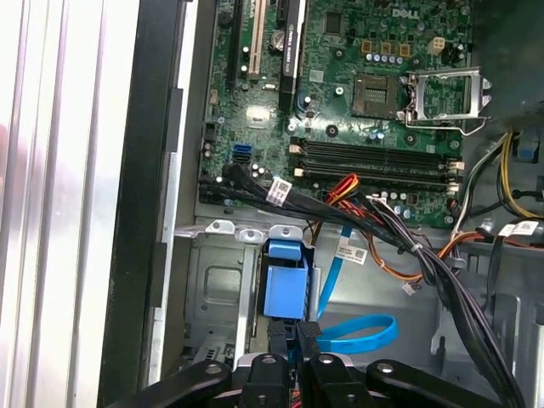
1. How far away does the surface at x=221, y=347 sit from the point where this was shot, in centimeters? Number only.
31.2
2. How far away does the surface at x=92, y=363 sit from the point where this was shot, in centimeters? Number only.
33.0
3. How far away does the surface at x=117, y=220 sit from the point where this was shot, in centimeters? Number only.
15.8
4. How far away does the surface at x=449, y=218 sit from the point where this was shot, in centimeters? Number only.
31.6
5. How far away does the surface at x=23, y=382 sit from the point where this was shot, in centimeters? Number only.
32.8
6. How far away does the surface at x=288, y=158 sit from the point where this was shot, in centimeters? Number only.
31.6
